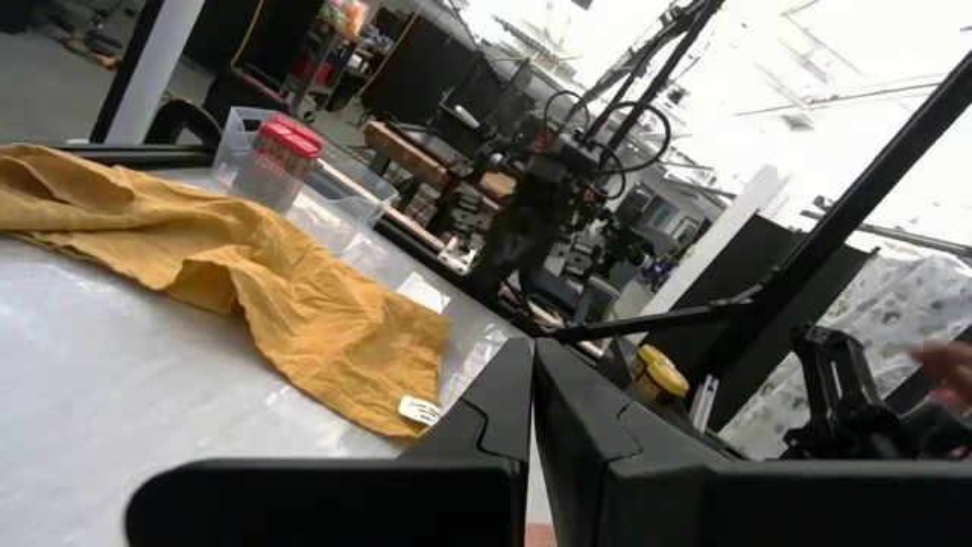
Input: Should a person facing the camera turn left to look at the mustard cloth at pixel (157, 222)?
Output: no
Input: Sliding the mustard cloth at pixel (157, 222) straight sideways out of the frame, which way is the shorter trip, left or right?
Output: left
